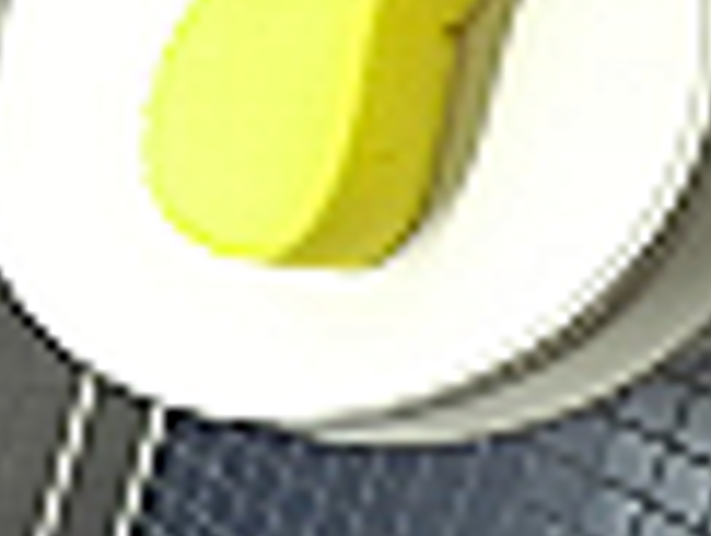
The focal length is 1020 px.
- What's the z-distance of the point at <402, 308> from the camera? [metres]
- 0.424 m
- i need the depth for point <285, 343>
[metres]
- 0.464 m
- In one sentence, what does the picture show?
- A blurry close-up shows a rounded yellow piece on a white, round-edged object, with a dark grey area with two pale lines and a blue-grey textured surface below.
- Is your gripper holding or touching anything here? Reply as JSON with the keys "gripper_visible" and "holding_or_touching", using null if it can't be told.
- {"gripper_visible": false, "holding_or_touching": null}
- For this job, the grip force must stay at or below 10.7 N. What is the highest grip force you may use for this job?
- The highest grip force allowed is 10.7 N.
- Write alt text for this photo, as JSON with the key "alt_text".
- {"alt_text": "Blurry close-up of a yellow round-ended shape on a white curved object, above dark grey and blue-grey surfaces"}
